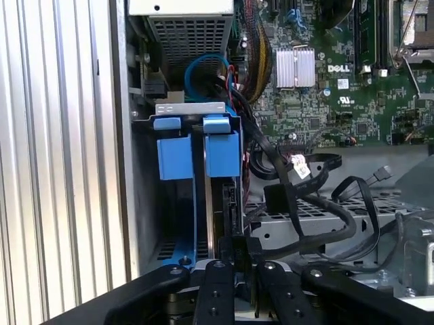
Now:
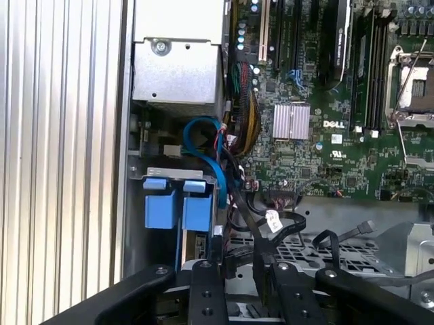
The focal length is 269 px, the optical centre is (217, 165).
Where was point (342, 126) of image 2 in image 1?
[347, 69]
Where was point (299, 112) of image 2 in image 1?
[303, 56]
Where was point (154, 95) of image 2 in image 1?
[156, 7]
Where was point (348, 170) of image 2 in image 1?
[358, 116]
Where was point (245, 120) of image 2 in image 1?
[255, 57]
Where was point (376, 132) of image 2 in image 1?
[385, 71]
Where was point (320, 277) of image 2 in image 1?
on the gripper
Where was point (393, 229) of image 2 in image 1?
[418, 166]
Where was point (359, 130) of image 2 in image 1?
[368, 69]
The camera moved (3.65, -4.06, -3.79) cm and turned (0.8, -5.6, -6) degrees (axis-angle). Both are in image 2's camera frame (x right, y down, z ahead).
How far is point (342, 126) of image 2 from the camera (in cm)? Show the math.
Same point in image 1: (347, 69)
Lens distortion: small
Without the rotation = (347, 69) rotated by (-0.8, 5.6, 6) degrees = (390, 84)
Disparity in x = 390 - 342 = 48 px
Pixels from centre = 390 - 217 = 173 px
Depth = (focal length * move right - pixels from centre * move ahead) / disparity = (269 * 3.65 - 173 * (-3.79)) / 48 = (981.85 - (-655.67)) / 48 = 1637.52 / 48 = 34.1 cm
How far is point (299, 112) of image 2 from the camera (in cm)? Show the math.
Same point in image 1: (303, 56)
Lens distortion: small
Without the rotation = (303, 56) rotated by (-0.8, 5.6, 6) degrees = (344, 67)
Disparity in x = 344 - 299 = 45 px
Pixels from centre = 344 - 217 = 127 px
Depth = (focal length * move right - pixels from centre * move ahead) / disparity = (269 * 3.65 - 127 * (-3.79)) / 45 = (981.85 - (-481.33)) / 45 = 1463.18 / 45 = 32.5 cm
